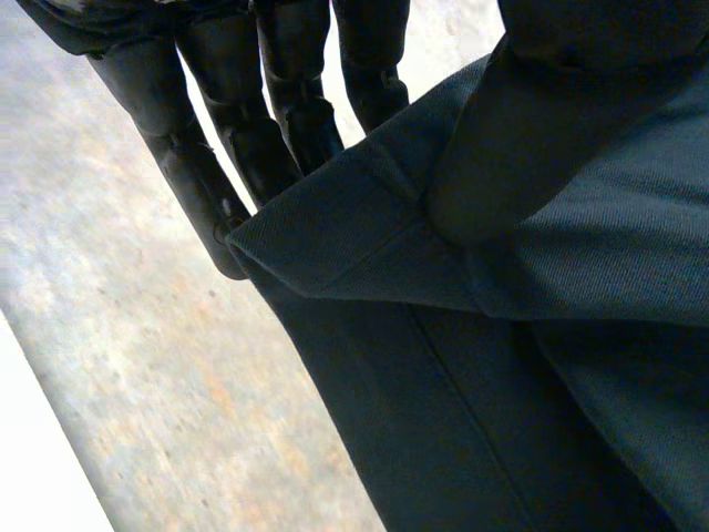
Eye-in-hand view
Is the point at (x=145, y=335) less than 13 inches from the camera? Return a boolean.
false
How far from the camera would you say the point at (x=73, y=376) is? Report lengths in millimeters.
Somewhere near 703 millimeters.
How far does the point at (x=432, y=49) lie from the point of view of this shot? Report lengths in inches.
Around 36.4 inches.
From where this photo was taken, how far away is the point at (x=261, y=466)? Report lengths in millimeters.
669 millimeters, roughly.
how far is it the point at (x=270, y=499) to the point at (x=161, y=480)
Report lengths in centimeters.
About 17.2 centimeters, straight-line.
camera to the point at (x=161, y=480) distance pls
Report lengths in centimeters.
About 66.4 centimeters.
